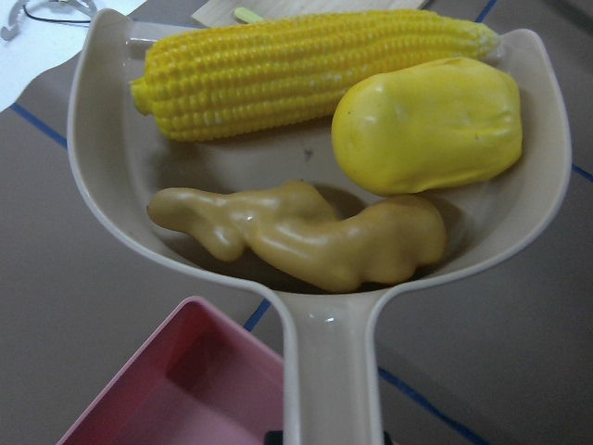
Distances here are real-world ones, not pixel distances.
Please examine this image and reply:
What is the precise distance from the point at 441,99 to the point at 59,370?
43.2 cm

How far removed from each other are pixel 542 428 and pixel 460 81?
0.433 metres

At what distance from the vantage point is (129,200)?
0.617ft

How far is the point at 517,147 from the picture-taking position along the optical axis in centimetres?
18.1

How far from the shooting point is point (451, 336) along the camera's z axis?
48.0 cm

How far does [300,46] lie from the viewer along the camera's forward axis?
187mm

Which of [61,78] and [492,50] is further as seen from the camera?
[61,78]

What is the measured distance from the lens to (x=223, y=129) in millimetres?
197

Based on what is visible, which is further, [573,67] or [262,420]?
[573,67]

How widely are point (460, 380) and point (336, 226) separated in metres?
0.376

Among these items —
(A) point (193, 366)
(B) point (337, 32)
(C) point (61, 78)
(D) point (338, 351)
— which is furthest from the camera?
(C) point (61, 78)

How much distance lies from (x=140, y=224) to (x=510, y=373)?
448mm

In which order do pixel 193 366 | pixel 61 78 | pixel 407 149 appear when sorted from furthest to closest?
pixel 61 78 → pixel 193 366 → pixel 407 149

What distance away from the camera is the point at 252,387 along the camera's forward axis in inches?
17.03

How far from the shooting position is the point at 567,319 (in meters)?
0.503

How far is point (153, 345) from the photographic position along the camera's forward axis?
361mm

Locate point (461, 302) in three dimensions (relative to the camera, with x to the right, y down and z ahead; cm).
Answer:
(19.0, 8.9, 49.6)

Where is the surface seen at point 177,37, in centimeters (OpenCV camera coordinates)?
(-5.1, -8.1, 18.5)

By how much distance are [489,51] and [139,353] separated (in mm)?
322

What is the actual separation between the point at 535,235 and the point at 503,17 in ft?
2.270

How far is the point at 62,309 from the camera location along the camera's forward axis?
17.63 inches

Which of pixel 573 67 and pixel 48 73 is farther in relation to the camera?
pixel 573 67

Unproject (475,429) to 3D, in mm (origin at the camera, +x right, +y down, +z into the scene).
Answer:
(185, 211, 444)
